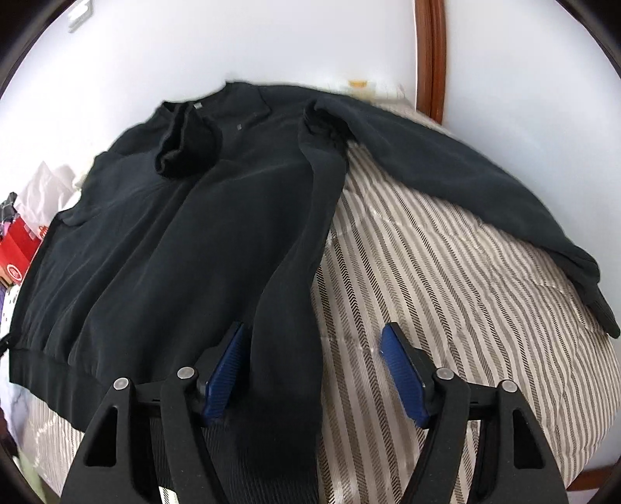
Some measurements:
What's the z-distance of the spot at pixel [395, 124] from the camera? In cm, please. Roughly is fine.
26 cm
Is the camera more than 43 cm away from the spot at pixel [342, 156]?
no
Less than 30 cm from the camera: is that where the spot at pixel [219, 331] is?
yes
between the spot at pixel [329, 462] and the spot at pixel [458, 85] which is further from camera
the spot at pixel [458, 85]
how far away is the spot at pixel [491, 258] from the spot at pixel [329, 462]
In cm, please. Roughly is fine.
18 cm
Between the spot at pixel [219, 331] and the spot at pixel [300, 251], how far is it? In cm, please. Roughly is fine.
7 cm
